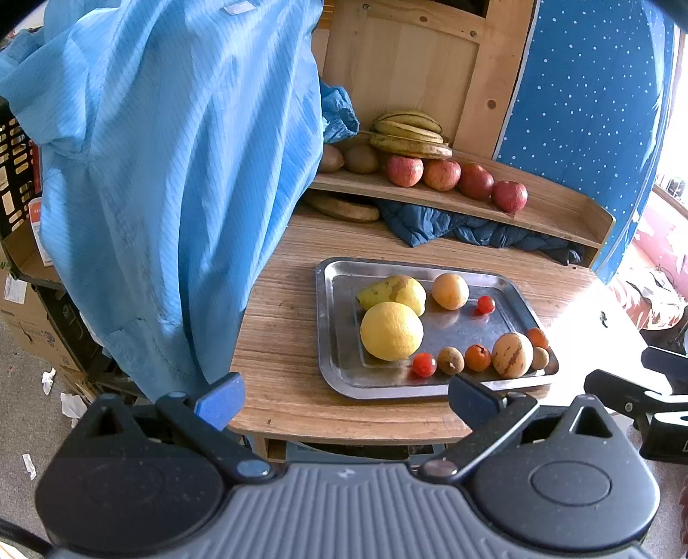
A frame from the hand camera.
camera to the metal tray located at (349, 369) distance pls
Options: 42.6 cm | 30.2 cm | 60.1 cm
30.2 cm
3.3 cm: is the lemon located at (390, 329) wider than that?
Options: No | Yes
Yes
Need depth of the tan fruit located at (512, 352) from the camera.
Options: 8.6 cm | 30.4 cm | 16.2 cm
30.4 cm
